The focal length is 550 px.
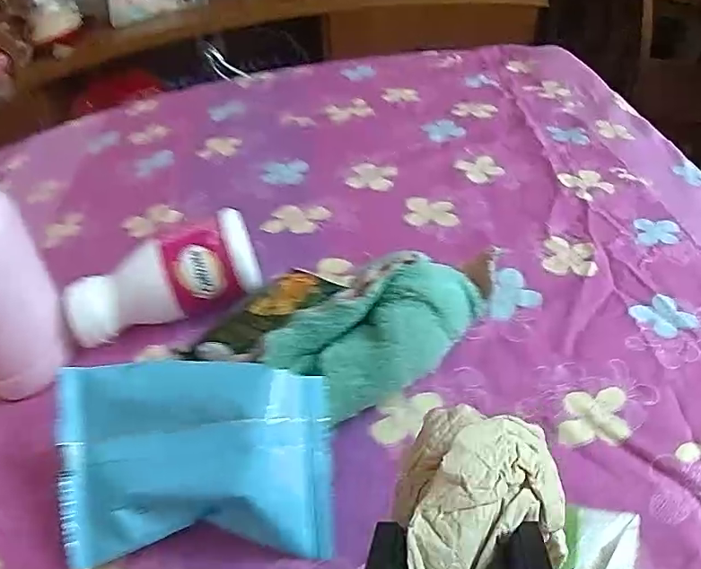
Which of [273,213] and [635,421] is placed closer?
[635,421]

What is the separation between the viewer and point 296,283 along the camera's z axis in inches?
12.13

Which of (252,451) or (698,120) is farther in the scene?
(698,120)

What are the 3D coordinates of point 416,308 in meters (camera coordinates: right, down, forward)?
(0.029, 0.011, 0.246)

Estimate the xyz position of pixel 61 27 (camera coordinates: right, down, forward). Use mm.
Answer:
(-750, -683, 1157)

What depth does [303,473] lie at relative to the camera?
0.208 m

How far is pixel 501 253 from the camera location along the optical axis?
0.338 meters

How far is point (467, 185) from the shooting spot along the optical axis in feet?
1.315

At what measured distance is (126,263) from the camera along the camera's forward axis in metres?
0.296

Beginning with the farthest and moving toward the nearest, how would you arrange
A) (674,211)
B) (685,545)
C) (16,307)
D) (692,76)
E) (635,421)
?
(692,76) → (674,211) → (16,307) → (635,421) → (685,545)

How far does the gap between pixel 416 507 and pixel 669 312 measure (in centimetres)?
25.4

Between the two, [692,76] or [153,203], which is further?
[692,76]

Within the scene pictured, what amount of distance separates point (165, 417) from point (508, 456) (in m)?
0.153

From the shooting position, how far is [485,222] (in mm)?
365

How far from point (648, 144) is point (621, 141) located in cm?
2.9

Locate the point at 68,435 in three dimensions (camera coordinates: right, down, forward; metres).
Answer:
(-0.132, 0.061, 0.224)

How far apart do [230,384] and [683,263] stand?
298 millimetres

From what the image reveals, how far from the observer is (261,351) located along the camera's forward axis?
0.767 feet

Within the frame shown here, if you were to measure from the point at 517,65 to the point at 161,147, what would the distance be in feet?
1.349

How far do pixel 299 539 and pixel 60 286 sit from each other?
270mm

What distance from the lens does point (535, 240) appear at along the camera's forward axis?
34.7cm

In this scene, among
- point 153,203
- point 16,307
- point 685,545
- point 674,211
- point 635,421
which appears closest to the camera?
point 685,545

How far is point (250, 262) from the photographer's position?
301 millimetres
